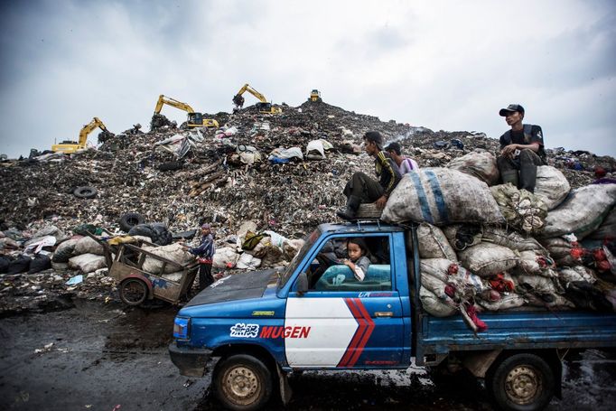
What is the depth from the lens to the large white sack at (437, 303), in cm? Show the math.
Edges: (419, 287), (456, 312)
True size across the line of sight ~ 39.4 cm
Size in pixels = sqrt((456 - 419)**2 + (312 - 287)**2) = 45 px
Focal length ~ 310 px
Depth = focal length * true size / size in pixels = 310 * 39.4 / 45 = 271.4 cm
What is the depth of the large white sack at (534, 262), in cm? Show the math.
Edges: (517, 259), (555, 266)
True size across the line of sight ~ 34.7 cm
Size in pixels = sqrt((555 - 517)**2 + (266 - 259)**2) = 39 px
Depth = focal length * true size / size in pixels = 310 * 34.7 / 39 = 275.8 cm
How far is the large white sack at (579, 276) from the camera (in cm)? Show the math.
Edges: (559, 278), (595, 276)
True size across the line of sight ~ 33.2 cm
Size in pixels = sqrt((595 - 559)**2 + (278 - 276)**2) = 36 px
Depth = focal length * true size / size in pixels = 310 * 33.2 / 36 = 285.9 cm
